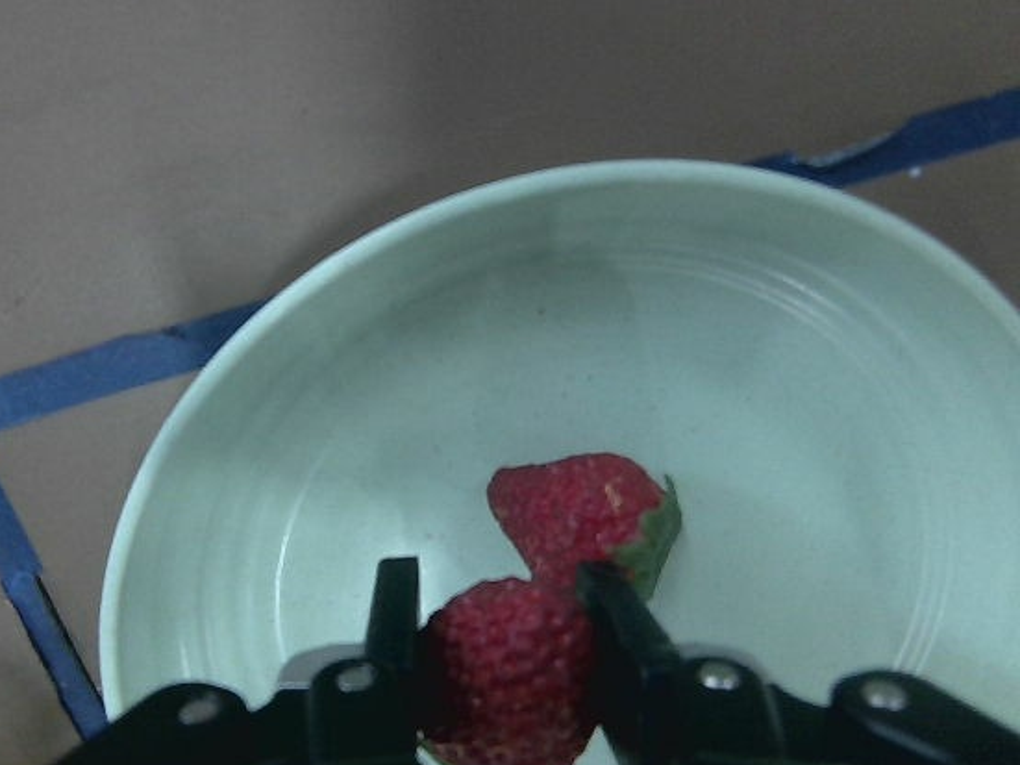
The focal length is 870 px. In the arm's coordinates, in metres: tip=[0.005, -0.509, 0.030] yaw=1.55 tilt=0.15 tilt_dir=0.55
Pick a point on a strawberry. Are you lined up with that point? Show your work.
Strawberry: at (595, 506)
Where the gripper would land: (504, 607)
Offset right in the picture ≈ 0.017 m
Offset up in the picture ≈ 0.018 m
Picture right, in the arm's axes = (cos(yaw), sin(yaw)) = (cos(1.55), sin(1.55)) = (0.021, 1.000)
Picture up, in the arm's axes = (-sin(yaw), cos(yaw)) = (-1.000, 0.021)
Move = offset right × picture right + offset up × picture up = 0.017 × (0.021, 1.000) + 0.018 × (-1.000, 0.021) = (-0.018, 0.017) m
Goal = tip + move = (0.005, -0.509) + (-0.018, 0.017) = (-0.013, -0.492) m
Distance to move = √((-0.018)² + 0.017²) = 0.025 m
Lined up (within 0.02 m)? 0.025 ≥ 0.02, so no
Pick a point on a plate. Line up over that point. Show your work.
Plate: at (737, 326)
Where the gripper would land: (504, 607)
Offset right in the picture ≈ 0.048 m
Offset up in the picture ≈ 0.046 m
Picture right, in the arm's axes = (cos(yaw), sin(yaw)) = (cos(1.55), sin(1.55)) = (0.021, 1.000)
Picture up, in the arm's axes = (-sin(yaw), cos(yaw)) = (-1.000, 0.021)
Move = offset right × picture right + offset up × picture up = 0.048 × (0.021, 1.000) + 0.046 × (-1.000, 0.021) = (-0.045, 0.049) m
Goal = tip + move = (0.005, -0.509) + (-0.045, 0.049) = (-0.040, -0.460) m
Distance to move = √((-0.045)² + 0.049²) = 0.067 m
Already lined up (within 0.02 m)? 0.067 ≥ 0.02, so no
